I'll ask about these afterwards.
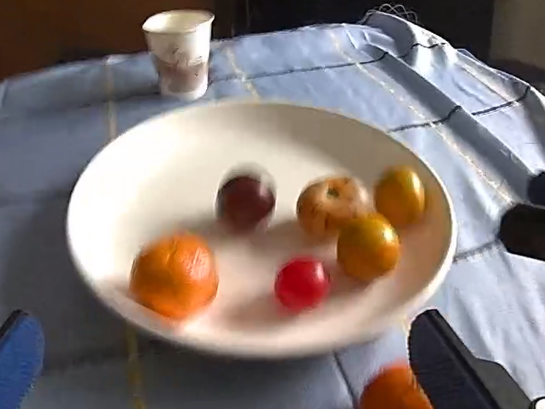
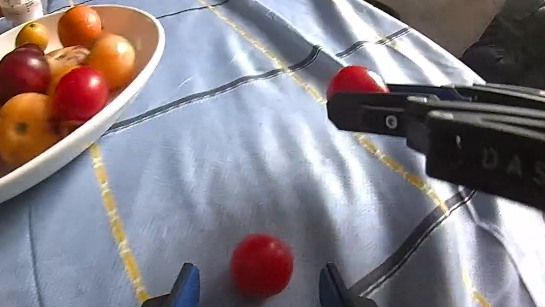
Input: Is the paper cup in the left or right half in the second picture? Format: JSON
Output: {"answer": "left"}
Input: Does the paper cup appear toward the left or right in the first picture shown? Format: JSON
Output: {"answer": "left"}
